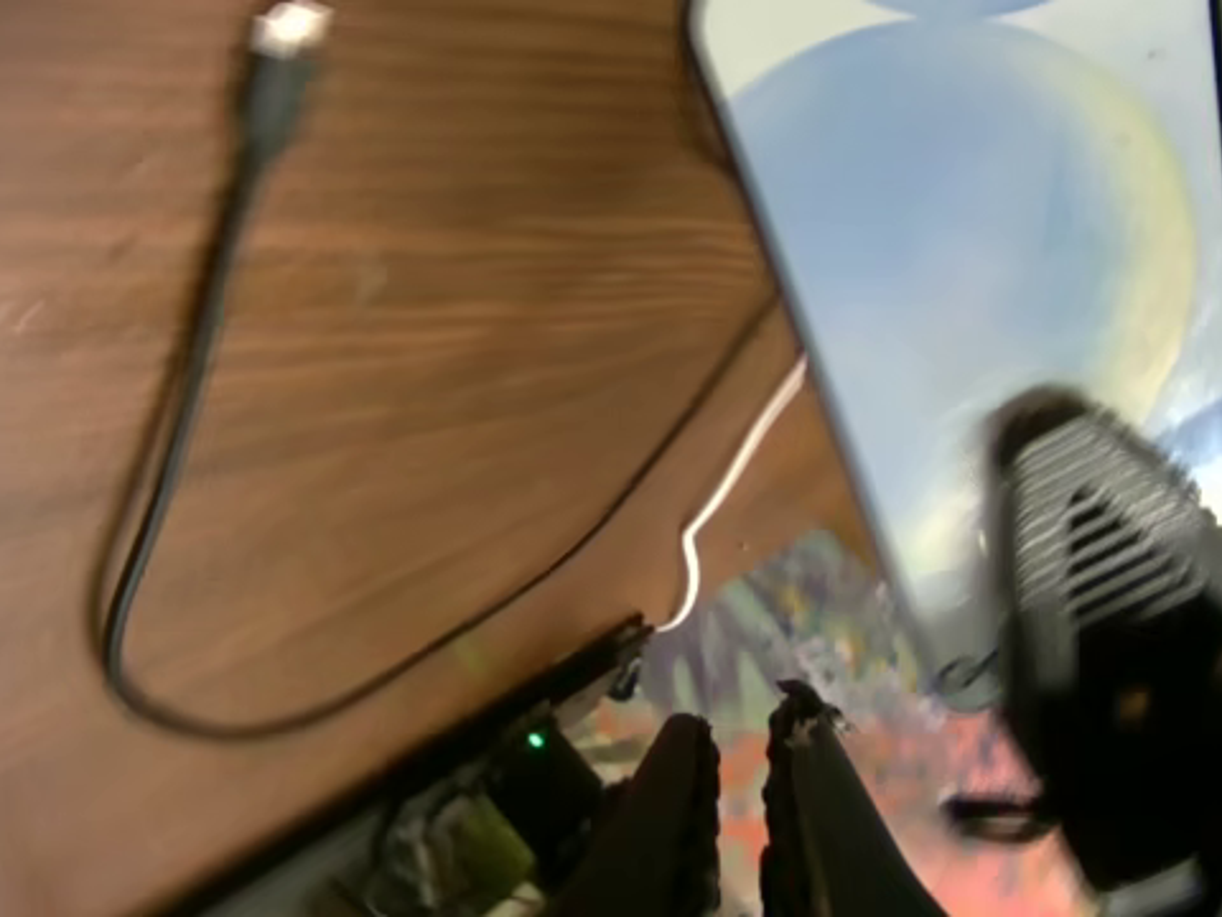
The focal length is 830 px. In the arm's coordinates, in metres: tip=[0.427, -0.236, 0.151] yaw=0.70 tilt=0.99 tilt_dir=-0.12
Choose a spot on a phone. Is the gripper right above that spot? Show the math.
Phone: at (981, 141)
Going straight down, the gripper lands at: (60, 81)
Offset right in the picture ≈ 0.098 m
Offset up in the picture ≈ 0.002 m
Picture right, in the arm's axes = (cos(yaw), sin(yaw)) = (cos(0.70), sin(0.70)) = (0.765, 0.644)
Picture up, in the arm's axes = (-sin(yaw), cos(yaw)) = (-0.644, 0.765)
Move = offset right · picture right + offset up · picture up = 0.098 · (0.765, 0.644) + 0.002 · (-0.644, 0.765) = (0.074, 0.065) m
Goal = tip + move = (0.427, -0.236) + (0.074, 0.065) = (0.501, -0.171) m
Distance to move = √(0.074² + 0.065²) = 0.098 m
Lined up (within 0.02 m)? 0.098 ≥ 0.02, so no
